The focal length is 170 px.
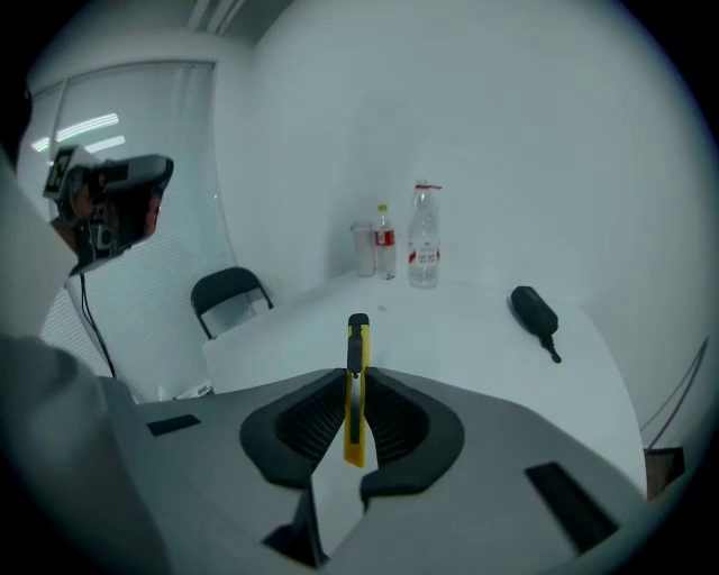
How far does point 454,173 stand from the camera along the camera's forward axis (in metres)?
0.39

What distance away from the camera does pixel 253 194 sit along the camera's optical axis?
33.96 inches

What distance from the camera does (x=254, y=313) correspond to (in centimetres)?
111.3

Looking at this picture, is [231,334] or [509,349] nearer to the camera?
[509,349]

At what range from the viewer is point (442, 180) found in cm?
41.5

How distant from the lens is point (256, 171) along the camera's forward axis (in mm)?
783

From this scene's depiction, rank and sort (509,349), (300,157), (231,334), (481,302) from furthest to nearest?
(300,157) → (481,302) → (231,334) → (509,349)

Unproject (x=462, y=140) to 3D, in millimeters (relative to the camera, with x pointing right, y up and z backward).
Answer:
(275, 390, -331)

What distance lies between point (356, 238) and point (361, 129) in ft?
1.32

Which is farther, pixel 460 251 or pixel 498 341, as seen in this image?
pixel 460 251

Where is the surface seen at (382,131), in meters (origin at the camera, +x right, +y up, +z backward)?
(0.074, 0.505, -0.440)

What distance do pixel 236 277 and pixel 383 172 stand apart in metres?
0.95

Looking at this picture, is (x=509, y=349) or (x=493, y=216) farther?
(x=493, y=216)

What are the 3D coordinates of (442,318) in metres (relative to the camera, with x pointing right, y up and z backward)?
(0.187, -0.075, -0.361)

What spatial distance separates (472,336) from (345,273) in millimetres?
503

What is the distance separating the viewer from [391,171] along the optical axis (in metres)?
0.49

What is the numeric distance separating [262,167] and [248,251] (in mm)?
526

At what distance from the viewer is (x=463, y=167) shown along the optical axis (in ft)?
1.20

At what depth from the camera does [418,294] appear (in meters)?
0.47

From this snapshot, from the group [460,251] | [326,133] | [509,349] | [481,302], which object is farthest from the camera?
[326,133]

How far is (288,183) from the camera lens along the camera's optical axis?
723 mm

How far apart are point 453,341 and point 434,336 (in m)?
0.04

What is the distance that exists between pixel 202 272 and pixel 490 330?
4.560 feet
